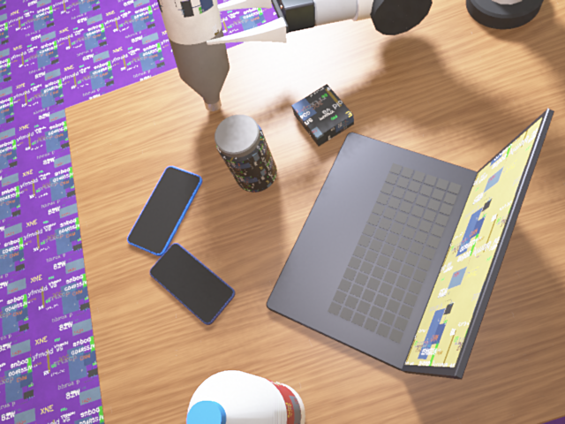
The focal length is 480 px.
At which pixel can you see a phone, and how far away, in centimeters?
(192, 283), 77.5 centimeters

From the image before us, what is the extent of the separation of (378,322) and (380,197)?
0.646 ft

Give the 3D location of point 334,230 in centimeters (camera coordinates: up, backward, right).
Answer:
(-2.9, -76.4, 8.2)

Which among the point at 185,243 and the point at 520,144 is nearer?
the point at 520,144

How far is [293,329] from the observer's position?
72.8 centimetres

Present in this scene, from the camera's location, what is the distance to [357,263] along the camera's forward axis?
0.736 m

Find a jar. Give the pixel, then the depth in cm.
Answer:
[245, 153], 70.7 cm

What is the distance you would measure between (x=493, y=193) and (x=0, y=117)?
1.989 m

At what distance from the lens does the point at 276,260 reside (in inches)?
30.49

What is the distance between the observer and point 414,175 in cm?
77.3

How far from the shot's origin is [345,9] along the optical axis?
77.3 cm

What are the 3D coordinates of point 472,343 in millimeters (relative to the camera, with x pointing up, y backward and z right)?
(-132, -487, 192)

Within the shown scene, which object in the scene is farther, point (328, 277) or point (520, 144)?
point (328, 277)

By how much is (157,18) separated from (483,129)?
1.642 meters

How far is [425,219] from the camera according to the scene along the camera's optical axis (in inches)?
29.30

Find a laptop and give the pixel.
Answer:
(406, 251)

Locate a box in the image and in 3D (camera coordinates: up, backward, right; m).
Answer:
(323, 115), at (0.164, -0.824, 0.070)

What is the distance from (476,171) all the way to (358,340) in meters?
0.321

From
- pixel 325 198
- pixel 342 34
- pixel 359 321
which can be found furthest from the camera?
pixel 342 34

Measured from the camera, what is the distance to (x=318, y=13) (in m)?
0.768

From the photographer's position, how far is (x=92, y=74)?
6.473 ft
